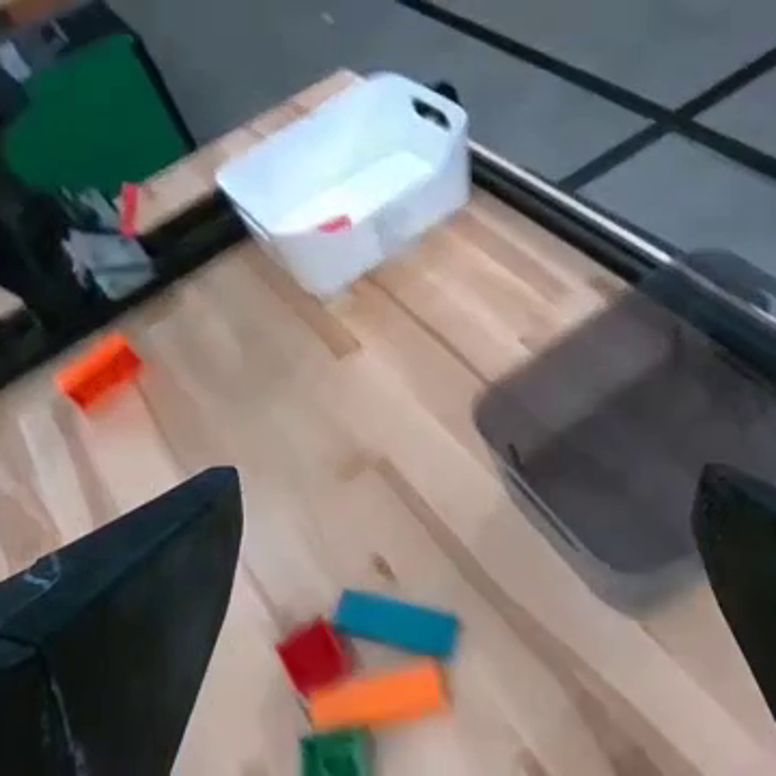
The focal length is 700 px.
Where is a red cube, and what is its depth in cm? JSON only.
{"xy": [313, 654], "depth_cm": 39.4}
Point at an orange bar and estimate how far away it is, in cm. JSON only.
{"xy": [369, 701], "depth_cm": 37.7}
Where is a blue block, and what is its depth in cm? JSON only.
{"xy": [373, 617], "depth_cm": 40.6}
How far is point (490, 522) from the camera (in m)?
0.442
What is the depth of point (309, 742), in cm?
36.3
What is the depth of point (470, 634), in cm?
40.2
